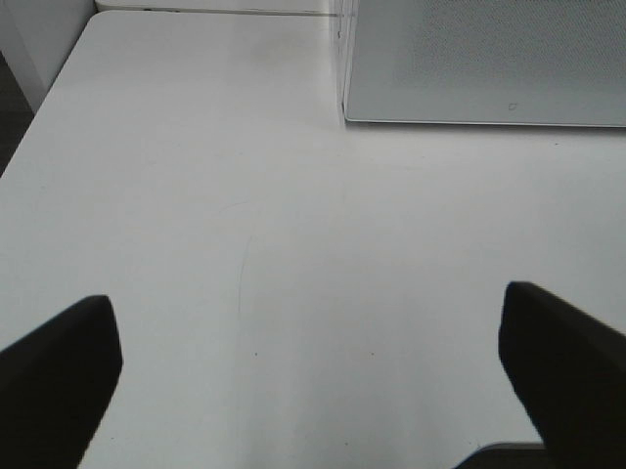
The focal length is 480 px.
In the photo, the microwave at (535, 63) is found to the right of the gripper.
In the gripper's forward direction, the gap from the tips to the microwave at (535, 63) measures 38.5 centimeters.
